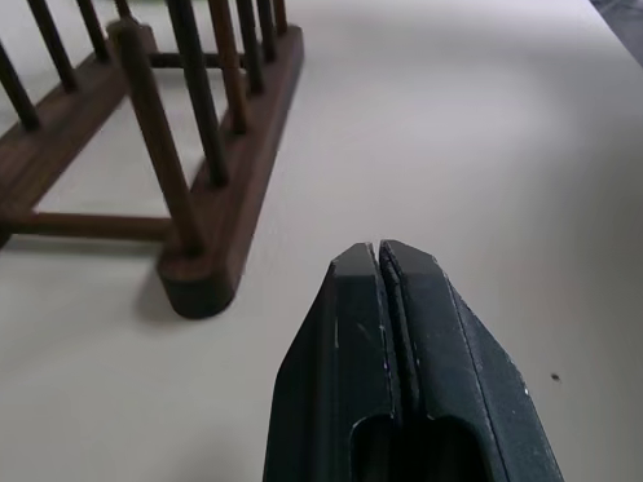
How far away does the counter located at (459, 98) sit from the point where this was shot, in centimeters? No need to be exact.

27 centimeters

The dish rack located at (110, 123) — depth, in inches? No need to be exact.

11 inches

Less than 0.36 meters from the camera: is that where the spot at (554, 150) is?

yes

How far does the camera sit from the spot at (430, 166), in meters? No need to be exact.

0.23 meters

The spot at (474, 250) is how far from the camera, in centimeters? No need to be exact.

19 centimeters

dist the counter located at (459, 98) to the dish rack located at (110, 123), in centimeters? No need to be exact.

19 centimeters

